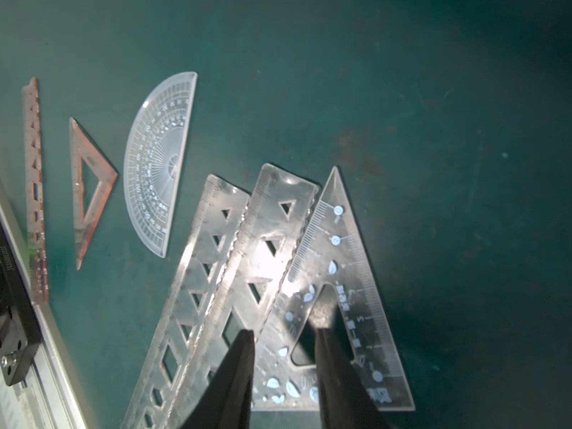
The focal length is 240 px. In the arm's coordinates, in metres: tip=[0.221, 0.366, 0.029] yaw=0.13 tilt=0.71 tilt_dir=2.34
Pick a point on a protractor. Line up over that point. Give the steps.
Protractor: at (157, 163)
Where the gripper would land: (304, 333)
Offset right in the picture: about -0.103 m
Offset up in the picture: about 0.085 m
Picture right, in the arm's axes = (cos(yaw), sin(yaw)) = (cos(0.13), sin(0.13)) = (0.992, 0.130)
Picture up, in the arm's axes = (-sin(yaw), cos(yaw)) = (-0.130, 0.992)
Move = offset right * picture right + offset up * picture up = -0.103 * (0.992, 0.130) + 0.085 * (-0.130, 0.992) = (-0.113, 0.071) m
New position = tip + move = (0.221, 0.366) + (-0.113, 0.071) = (0.108, 0.437) m
Length of the move = sqrt((-0.113)^2 + 0.071^2) = 0.133 m
Lined up before moving (within 0.02 m)? 0.133 >= 0.02, so no
